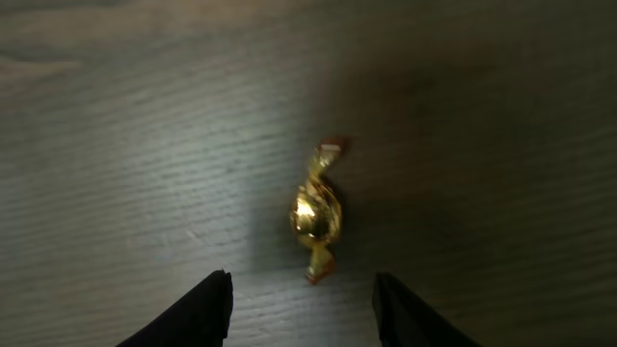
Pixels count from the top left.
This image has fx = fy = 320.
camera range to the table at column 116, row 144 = 13.5 cm
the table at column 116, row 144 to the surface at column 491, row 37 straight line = 16.4 cm
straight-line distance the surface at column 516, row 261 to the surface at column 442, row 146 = 6.1 cm
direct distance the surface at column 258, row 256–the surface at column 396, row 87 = 9.4 cm
